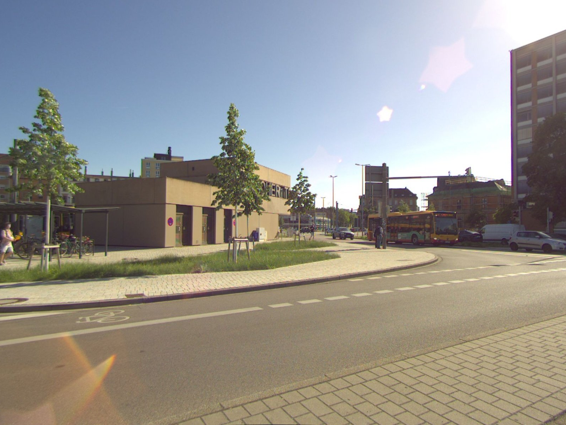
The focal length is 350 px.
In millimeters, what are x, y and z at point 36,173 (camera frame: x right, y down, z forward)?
(-8016, -1228, 11151)

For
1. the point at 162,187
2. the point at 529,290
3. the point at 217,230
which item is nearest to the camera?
the point at 529,290

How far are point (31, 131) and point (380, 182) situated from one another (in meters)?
22.0

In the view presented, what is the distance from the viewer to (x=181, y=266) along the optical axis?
38.4 ft

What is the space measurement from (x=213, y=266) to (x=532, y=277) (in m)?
9.51

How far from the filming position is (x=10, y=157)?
35.6 feet

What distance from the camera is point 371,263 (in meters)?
12.7

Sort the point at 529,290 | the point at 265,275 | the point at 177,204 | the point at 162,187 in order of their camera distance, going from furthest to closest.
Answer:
the point at 177,204 → the point at 162,187 → the point at 265,275 → the point at 529,290

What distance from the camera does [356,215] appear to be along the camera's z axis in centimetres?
6239

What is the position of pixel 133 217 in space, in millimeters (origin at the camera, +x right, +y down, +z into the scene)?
(-10372, 327, 23978)

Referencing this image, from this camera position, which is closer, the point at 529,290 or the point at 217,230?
the point at 529,290

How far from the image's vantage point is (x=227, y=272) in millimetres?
10753

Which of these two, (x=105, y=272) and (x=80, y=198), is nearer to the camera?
(x=105, y=272)

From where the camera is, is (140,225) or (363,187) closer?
(140,225)

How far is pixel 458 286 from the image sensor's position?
27.4ft

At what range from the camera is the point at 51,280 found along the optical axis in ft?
30.7

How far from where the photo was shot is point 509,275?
34.1 feet

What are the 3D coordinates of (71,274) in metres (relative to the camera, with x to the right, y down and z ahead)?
(-6.37, 1.80, 10.35)

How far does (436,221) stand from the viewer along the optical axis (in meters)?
31.8

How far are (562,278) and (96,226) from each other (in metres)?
26.6

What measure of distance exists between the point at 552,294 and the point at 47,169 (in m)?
13.4

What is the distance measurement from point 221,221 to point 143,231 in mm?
7203

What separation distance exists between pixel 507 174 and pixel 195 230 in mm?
73553
